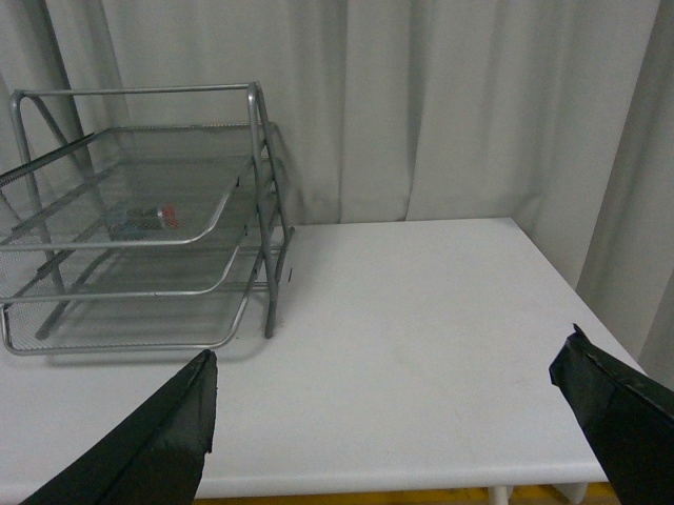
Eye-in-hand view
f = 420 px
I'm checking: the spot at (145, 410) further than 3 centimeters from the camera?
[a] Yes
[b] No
[a]
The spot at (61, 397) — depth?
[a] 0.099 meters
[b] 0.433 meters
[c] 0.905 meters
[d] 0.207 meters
[b]
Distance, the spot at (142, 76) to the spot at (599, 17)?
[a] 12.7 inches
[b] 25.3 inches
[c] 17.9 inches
[b]
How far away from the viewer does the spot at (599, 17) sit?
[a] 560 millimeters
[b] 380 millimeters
[a]
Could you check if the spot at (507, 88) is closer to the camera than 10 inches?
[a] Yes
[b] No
[b]
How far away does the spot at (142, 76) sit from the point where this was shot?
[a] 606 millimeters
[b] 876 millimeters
[a]
